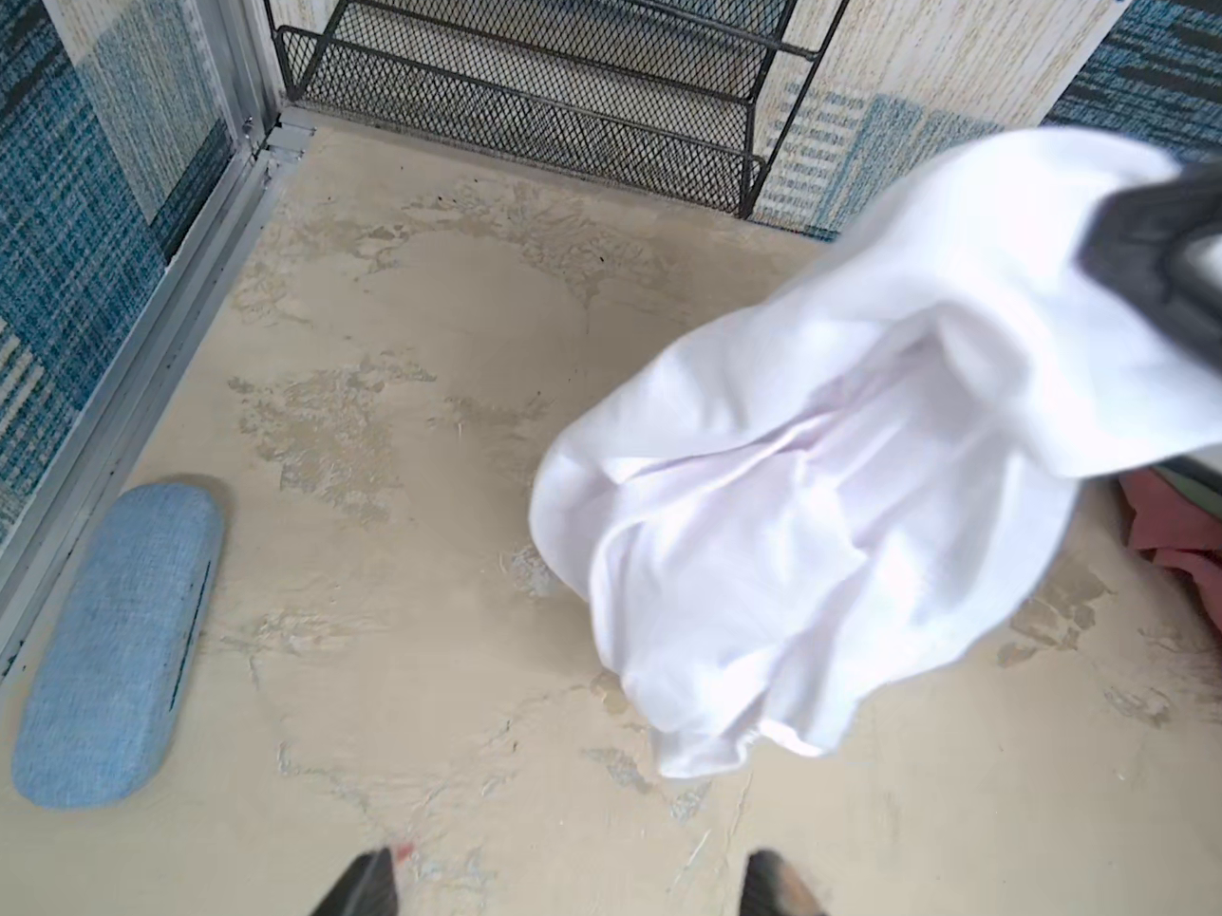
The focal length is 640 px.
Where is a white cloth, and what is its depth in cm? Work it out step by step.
Location: (801, 512)
Endpoints: (797, 277), (1010, 613)
Span in pixels = √((1010 - 797)² + (613 - 277)²) = 398 px
True span ≈ 9.2 cm
Depth = focal length × true span / span in pixels = 640 × 9.2 / 398 = 14.8 cm
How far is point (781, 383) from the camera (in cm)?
14.6
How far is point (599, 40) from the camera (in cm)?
48.4
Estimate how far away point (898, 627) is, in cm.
16.5
